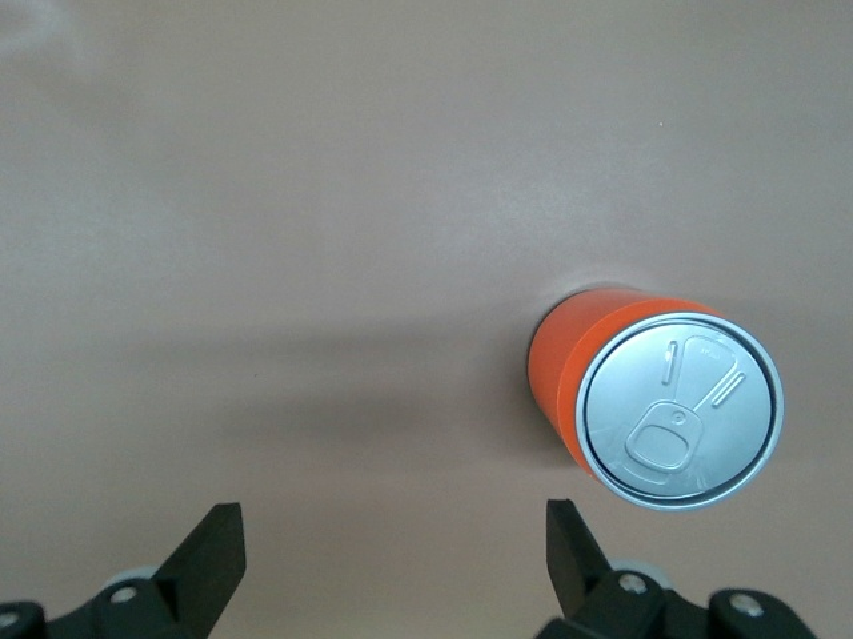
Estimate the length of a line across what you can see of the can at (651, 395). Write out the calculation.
Real size ≈ 16.5 cm
Edges: (597, 477), (710, 307)
Size in pixels = √((710 − 597)² + (477 − 307)²) = 204 px
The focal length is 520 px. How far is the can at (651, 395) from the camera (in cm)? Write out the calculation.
Distance from the camera = focal length × real size / size in pixels = 520 × 16.5 / 204 = 42.1 cm
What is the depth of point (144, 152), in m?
0.608
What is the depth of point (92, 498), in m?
0.665
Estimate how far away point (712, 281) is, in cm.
59.2
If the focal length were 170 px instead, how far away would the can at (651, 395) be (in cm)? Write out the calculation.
Distance from the camera = focal length × real size / size in pixels = 170 × 16.5 / 204 = 13.8 cm
